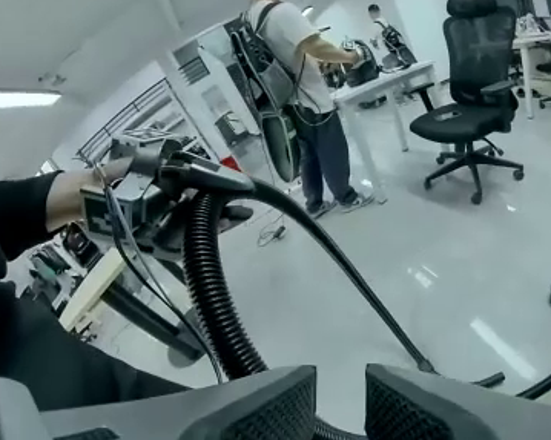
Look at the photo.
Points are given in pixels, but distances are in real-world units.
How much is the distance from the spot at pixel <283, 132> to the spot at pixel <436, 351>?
It comes to 4.7 ft.
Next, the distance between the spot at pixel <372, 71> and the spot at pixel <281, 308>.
I'd say 5.4 ft.
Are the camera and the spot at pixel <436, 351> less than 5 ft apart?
Yes
